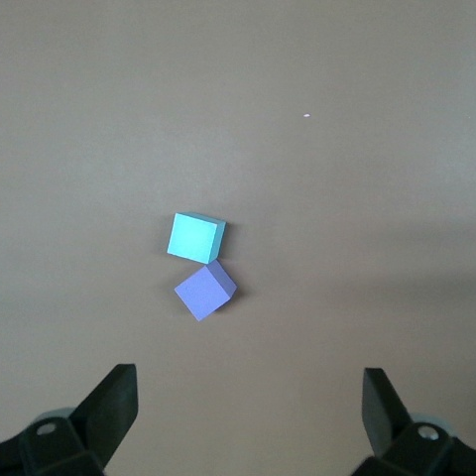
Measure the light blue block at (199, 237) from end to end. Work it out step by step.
Physical span ≈ 7.1 cm
Edges: (172, 231), (220, 243)
Span in pixels = sqrt((220 - 172)^2 + (243 - 231)^2) = 49 px
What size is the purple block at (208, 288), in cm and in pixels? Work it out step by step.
Physical span ≈ 7.4 cm
Edges: (187, 305), (227, 275)
Span in pixels = sqrt((227 - 187)^2 + (305 - 275)^2) = 50 px
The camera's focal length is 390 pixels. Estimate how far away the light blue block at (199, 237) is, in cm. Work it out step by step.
Depth = focal length * physical span / span in pixels = 390 * 7.1 / 49 = 56.5 cm
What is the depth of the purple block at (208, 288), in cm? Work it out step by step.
Depth = focal length * physical span / span in pixels = 390 * 7.4 / 50 = 57.7 cm
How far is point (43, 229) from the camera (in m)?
0.617
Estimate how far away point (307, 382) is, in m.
0.618
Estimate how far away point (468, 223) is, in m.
0.572
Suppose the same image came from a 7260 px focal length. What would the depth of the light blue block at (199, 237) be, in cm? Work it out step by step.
Depth = focal length * physical span / span in pixels = 7260 * 7.1 / 49 = 1052.0 cm
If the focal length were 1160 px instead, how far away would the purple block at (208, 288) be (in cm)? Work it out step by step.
Depth = focal length * physical span / span in pixels = 1160 * 7.4 / 50 = 171.7 cm
